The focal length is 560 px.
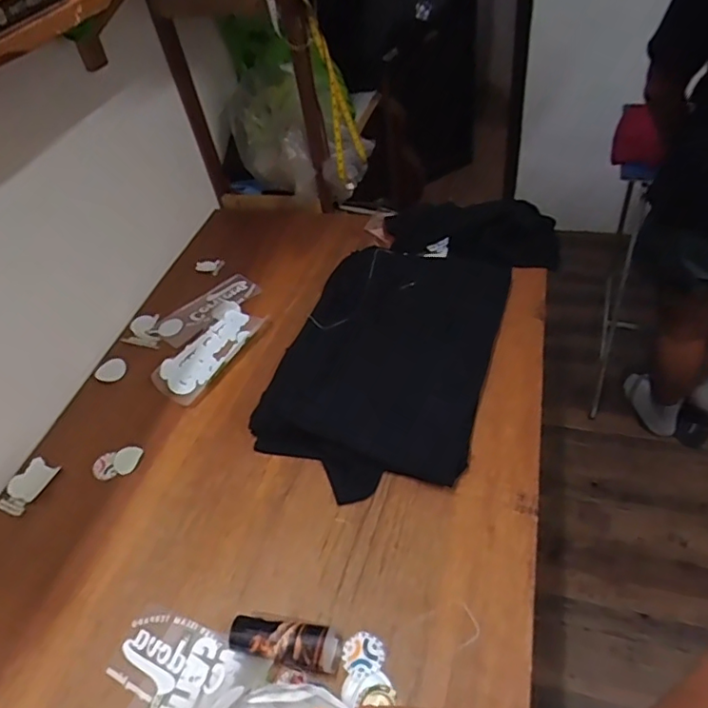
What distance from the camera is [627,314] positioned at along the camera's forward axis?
205.9cm

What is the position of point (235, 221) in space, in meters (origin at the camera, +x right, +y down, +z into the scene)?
(-0.326, -0.365, 1.547)

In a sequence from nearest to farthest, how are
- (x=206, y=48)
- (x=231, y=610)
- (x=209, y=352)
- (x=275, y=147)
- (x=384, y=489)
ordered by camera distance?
(x=231, y=610), (x=384, y=489), (x=209, y=352), (x=206, y=48), (x=275, y=147)

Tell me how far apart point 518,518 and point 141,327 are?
0.88 meters

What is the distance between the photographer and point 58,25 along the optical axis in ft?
2.12

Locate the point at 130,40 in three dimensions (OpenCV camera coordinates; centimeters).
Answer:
(-47.3, -66.5, 119.2)

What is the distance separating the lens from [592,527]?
1.64m

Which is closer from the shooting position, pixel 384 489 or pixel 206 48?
pixel 384 489

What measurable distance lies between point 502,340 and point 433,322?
5.61 inches

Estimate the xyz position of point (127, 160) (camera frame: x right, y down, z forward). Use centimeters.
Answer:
(-52.4, -44.7, 129.7)

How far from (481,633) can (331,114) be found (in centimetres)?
111.0

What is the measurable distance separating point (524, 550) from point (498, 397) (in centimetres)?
28.2

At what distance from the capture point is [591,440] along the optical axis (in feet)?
6.06

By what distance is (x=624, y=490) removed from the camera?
1.74m

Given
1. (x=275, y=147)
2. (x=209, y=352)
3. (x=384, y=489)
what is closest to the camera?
(x=384, y=489)

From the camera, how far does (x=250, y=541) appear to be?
34.61 inches

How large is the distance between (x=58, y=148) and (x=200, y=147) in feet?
1.20

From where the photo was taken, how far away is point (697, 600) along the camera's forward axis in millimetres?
1486

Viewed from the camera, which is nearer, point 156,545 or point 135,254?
point 156,545

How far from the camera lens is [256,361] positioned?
110.6 cm

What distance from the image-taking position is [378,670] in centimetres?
72.8

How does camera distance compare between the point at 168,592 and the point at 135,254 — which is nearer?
the point at 168,592

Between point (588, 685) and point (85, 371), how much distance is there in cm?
137.0
